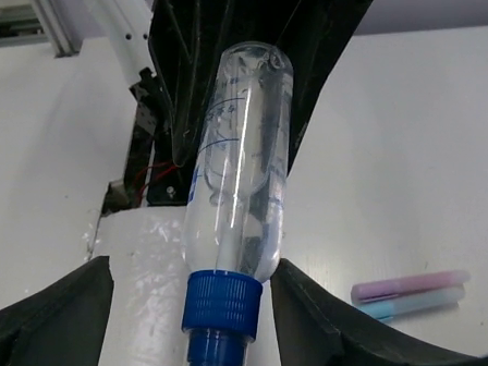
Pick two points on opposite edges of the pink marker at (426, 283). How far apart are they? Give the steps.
Physical size ≈ 12.8 cm
Opposite edges: (350, 295), (470, 277)
Apparent size = √((470 - 350)² + (295 - 277)²) = 121 px
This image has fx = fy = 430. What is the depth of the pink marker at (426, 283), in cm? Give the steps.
Depth = focal length × physical size / apparent size = 430 × 12.8 / 121 = 45.5 cm
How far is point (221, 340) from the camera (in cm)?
11.8
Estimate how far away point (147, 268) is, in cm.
51.6
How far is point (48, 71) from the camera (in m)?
0.789
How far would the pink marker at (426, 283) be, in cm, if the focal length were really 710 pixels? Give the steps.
Depth = focal length × physical size / apparent size = 710 × 12.8 / 121 = 75.1 cm
